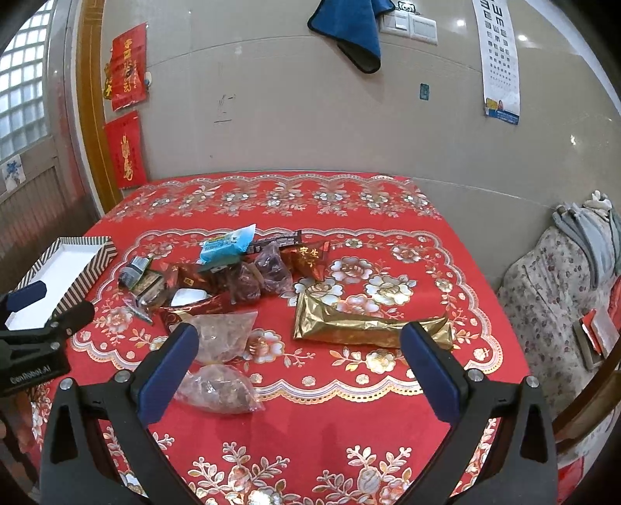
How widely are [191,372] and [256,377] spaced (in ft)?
0.23

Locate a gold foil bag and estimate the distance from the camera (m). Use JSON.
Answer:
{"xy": [360, 323], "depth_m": 0.216}

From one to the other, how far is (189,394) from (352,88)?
0.69 m

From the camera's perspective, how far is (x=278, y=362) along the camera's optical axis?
0.715ft

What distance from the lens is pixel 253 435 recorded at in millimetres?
158

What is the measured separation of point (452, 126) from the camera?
516mm

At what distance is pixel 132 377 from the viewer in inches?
2.38

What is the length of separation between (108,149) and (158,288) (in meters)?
0.73

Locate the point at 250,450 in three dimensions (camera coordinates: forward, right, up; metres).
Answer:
(0.146, -0.039, -0.163)

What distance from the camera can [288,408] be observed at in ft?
0.59

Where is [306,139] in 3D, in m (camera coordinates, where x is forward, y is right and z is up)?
(0.597, 0.024, 0.313)

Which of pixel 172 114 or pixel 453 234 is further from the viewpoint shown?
pixel 172 114

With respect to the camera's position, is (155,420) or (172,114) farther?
(172,114)

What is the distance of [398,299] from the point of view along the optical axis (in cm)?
27.7

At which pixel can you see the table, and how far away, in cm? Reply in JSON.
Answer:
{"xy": [311, 447], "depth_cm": 15.0}

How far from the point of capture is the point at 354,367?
0.21m

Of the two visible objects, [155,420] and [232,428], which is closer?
[155,420]

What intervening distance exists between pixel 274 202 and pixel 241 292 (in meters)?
0.27

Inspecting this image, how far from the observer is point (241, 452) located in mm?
144
